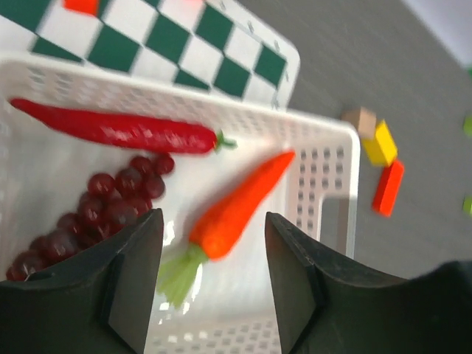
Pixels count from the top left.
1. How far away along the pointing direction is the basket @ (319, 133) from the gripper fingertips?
5.7 inches
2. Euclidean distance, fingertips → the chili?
5.5 inches
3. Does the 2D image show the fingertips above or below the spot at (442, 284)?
above
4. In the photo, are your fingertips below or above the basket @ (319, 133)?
below
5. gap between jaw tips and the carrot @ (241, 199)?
6.0 inches
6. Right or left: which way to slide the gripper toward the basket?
right
